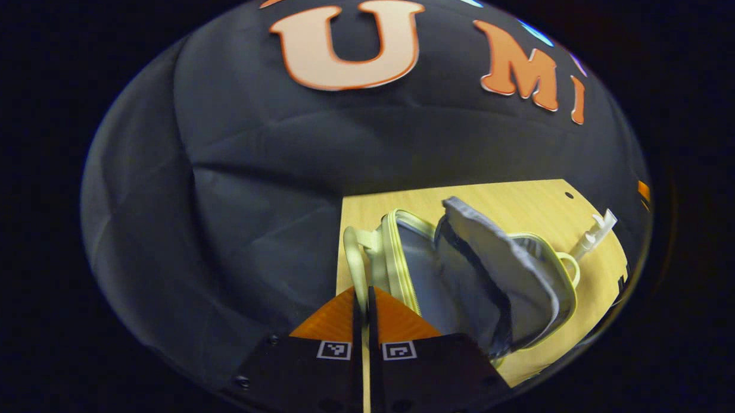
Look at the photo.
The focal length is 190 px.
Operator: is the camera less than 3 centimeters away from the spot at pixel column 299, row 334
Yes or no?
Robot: No
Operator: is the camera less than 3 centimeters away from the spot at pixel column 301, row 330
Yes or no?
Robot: No
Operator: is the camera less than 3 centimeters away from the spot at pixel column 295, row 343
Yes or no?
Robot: No
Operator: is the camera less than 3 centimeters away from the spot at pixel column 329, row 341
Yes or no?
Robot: No
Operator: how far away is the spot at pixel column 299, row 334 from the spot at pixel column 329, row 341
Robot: Roughly 1.6 centimeters
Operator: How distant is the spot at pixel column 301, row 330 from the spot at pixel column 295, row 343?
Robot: Roughly 1.4 centimeters
